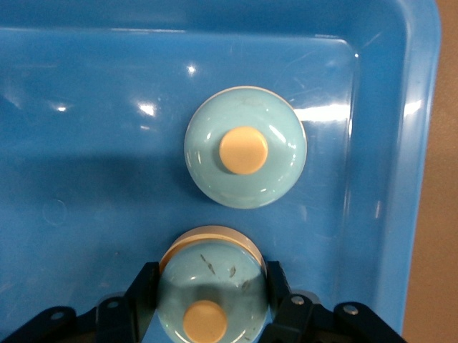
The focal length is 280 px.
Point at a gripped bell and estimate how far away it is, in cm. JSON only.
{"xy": [212, 286], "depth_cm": 12.6}
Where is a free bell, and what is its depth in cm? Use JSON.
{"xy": [245, 147], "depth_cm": 11.3}
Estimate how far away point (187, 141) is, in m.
0.131
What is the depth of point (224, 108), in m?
0.123
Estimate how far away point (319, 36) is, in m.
0.146
